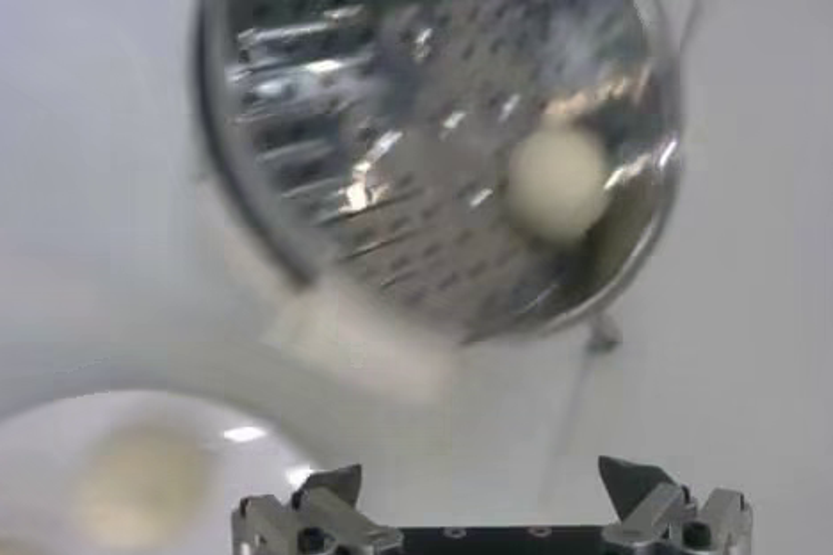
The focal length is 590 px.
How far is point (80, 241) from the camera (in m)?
0.408
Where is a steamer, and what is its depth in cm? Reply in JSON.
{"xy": [401, 144], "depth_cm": 36.9}
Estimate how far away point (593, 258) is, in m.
0.394
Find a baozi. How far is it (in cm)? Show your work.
Pixel: (558, 173)
Opposite edges: (558, 127), (558, 241)
Size in the image = 241 − 127 = 114 px
True size ≈ 7.8 cm
Depth = focal length × true size / size in the image = 590 × 7.8 / 114 = 40.4 cm
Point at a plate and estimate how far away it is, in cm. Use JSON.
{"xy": [43, 445], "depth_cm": 37.8}
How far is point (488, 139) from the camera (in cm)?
40.2
